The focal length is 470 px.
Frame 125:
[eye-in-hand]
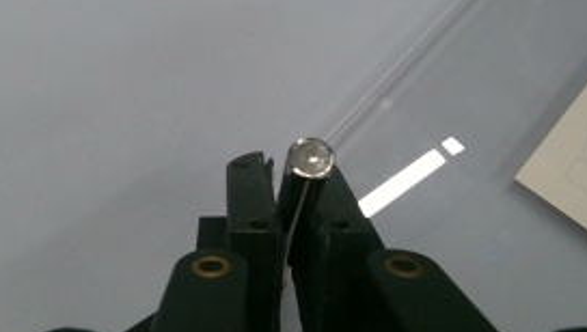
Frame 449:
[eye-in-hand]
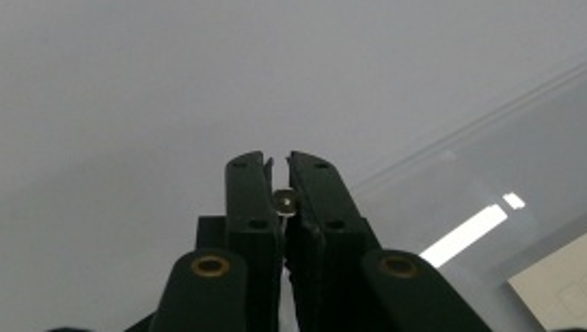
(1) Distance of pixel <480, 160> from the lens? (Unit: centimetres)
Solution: 17.8 cm
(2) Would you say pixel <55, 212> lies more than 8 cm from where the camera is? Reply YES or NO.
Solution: YES
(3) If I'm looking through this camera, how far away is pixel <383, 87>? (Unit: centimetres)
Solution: 18.4 cm
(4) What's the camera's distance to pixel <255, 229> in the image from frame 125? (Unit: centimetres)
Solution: 8.0 cm
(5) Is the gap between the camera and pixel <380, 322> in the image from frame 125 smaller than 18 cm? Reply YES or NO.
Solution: YES
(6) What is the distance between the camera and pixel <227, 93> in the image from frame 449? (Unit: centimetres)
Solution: 17.1 cm
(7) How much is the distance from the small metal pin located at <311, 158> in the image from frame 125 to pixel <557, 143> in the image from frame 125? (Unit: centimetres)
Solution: 10.5 cm
